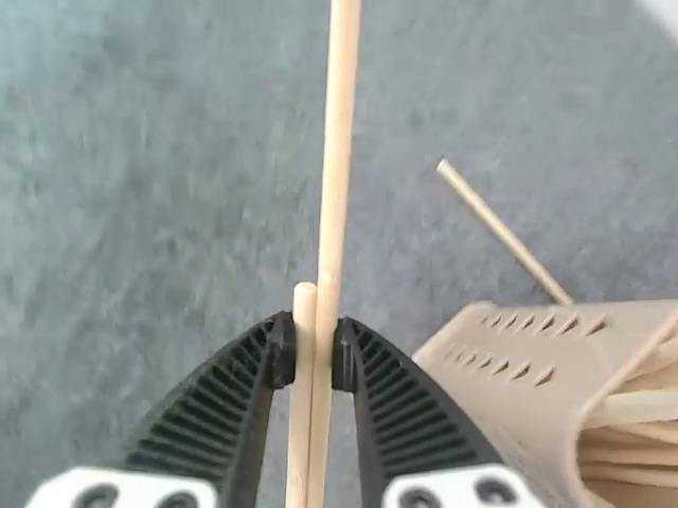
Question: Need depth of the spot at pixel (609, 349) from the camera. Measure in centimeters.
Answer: 14

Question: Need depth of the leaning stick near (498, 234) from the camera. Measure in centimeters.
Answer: 29

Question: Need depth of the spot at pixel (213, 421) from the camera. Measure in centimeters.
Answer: 9

